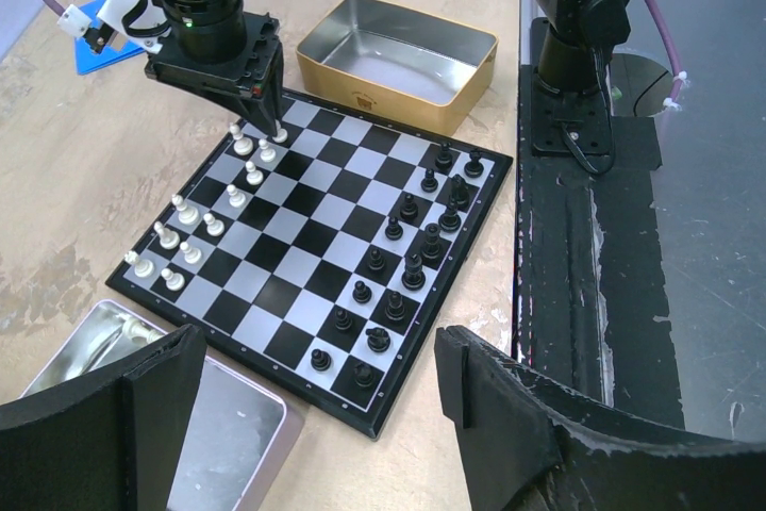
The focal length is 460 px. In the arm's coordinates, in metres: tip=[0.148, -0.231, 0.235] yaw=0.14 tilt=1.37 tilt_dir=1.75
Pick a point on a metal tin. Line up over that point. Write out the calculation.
Metal tin: pixel (244, 423)
Spot straight below the gripper: (386, 446)
Gap right in the picture ≈ -0.110 m
Gap up in the picture ≈ 0.017 m
Picture right, in the arm's axes = (cos(yaw), sin(yaw)) = (cos(0.14), sin(0.14)) = (0.990, 0.140)
Picture up, in the arm's axes = (-sin(yaw), cos(yaw)) = (-0.140, 0.990)
Move = gap right × picture right + gap up × picture up = -0.110 × (0.990, 0.140) + 0.017 × (-0.140, 0.990) = (-0.111, 0.001) m
Target = tip + move = (0.148, -0.231) + (-0.111, 0.001) = (0.037, -0.230) m
Length of the move = √((-0.111)² + 0.001²) = 0.111 m
Lined up before the move (within 0.02 m)? 0.111 ≥ 0.02, so no
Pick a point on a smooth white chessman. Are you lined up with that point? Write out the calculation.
Smooth white chessman: pixel (168, 236)
Spot straight below the gripper: (386, 446)
Gap right in the picture ≈ -0.189 m
Gap up in the picture ≈ 0.176 m
Picture right, in the arm's axes = (cos(yaw), sin(yaw)) = (cos(0.14), sin(0.14)) = (0.990, 0.140)
Picture up, in the arm's axes = (-sin(yaw), cos(yaw)) = (-0.140, 0.990)
Move = gap right × picture right + gap up × picture up = -0.189 × (0.990, 0.140) + 0.176 × (-0.140, 0.990) = (-0.212, 0.148) m
Target = tip + move = (0.148, -0.231) + (-0.212, 0.148) = (-0.064, -0.083) m
Length of the move = √((-0.212)² + 0.148²) = 0.259 m
Lined up (within 0.02 m)? 0.259 ≥ 0.02, so no
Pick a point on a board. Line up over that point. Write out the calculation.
Board: pixel (278, 270)
Spot straight below the gripper: (386, 446)
Gap right in the picture ≈ -0.088 m
Gap up in the picture ≈ 0.143 m
Picture right, in the arm's axes = (cos(yaw), sin(yaw)) = (cos(0.14), sin(0.14)) = (0.990, 0.140)
Picture up, in the arm's axes = (-sin(yaw), cos(yaw)) = (-0.140, 0.990)
Move = gap right × picture right + gap up × picture up = -0.088 × (0.990, 0.140) + 0.143 × (-0.140, 0.990) = (-0.107, 0.129) m
Target = tip + move = (0.148, -0.231) + (-0.107, 0.129) = (0.041, -0.102) m
Length of the move = √((-0.107)² + 0.129²) = 0.168 m
Lined up before the move (within 0.02 m)? 0.168 ≥ 0.02, so no
